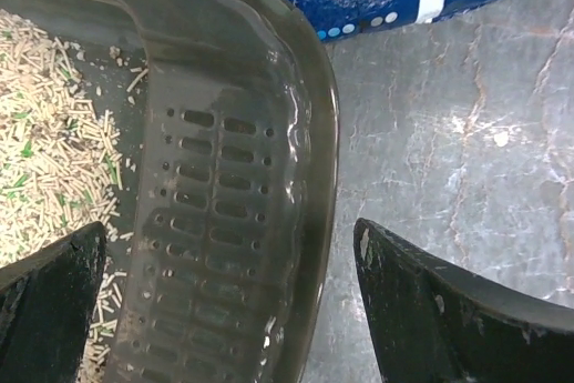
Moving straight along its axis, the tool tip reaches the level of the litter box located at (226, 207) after 1.2 centimetres.
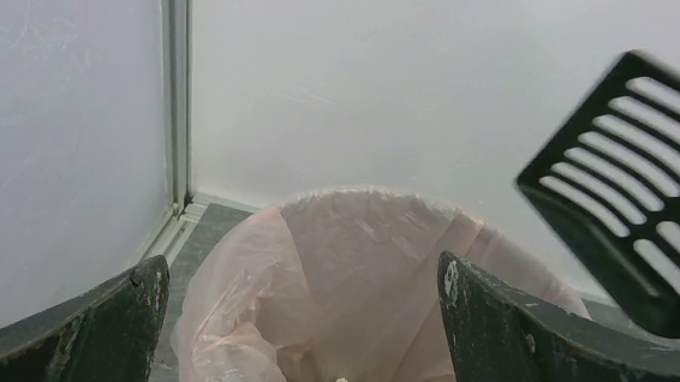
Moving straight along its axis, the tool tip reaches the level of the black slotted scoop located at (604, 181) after 8.2 centimetres.
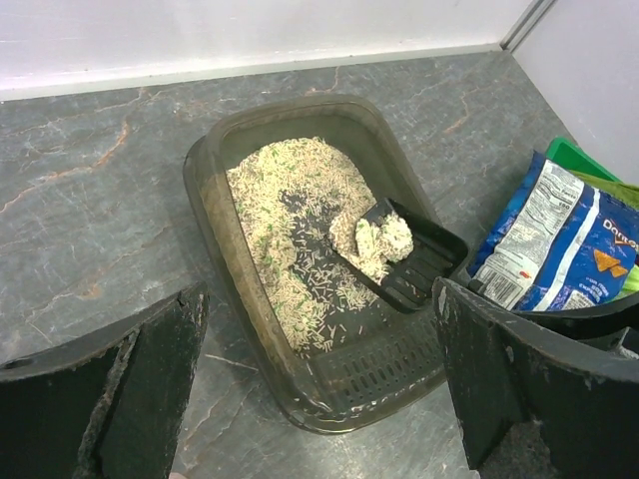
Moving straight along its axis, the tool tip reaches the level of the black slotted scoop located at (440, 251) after 17.0 centimetres.
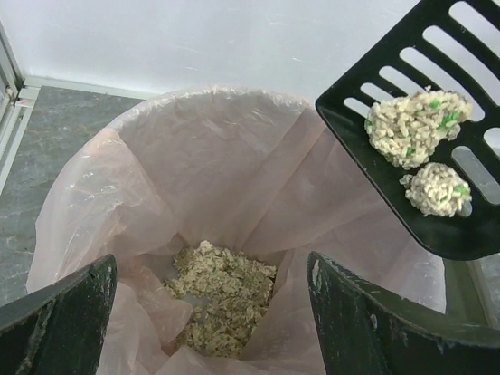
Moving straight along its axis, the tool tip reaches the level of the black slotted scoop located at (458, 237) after 2.7 centimetres.
